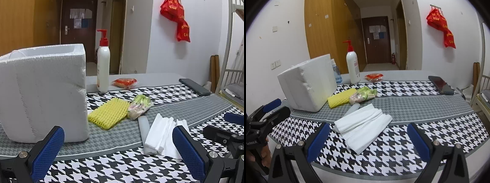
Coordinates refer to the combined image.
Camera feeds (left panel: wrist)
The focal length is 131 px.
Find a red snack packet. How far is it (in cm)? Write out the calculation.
Position in the image: (124, 82)
Endpoints: (112, 83), (135, 83)
Span in pixels = 135 - 112 = 23 px
Physical span ~ 8.2 cm
Depth = focal length * physical span / span in pixels = 131 * 8.2 / 23 = 46.7 cm
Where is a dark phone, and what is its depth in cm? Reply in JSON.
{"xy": [194, 87], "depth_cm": 49.5}
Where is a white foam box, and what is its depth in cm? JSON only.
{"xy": [38, 93], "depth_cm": 16.6}
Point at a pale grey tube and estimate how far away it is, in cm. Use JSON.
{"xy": [144, 132], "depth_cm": 25.5}
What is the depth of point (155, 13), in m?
1.251
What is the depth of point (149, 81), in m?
0.551
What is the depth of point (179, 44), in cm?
151.1
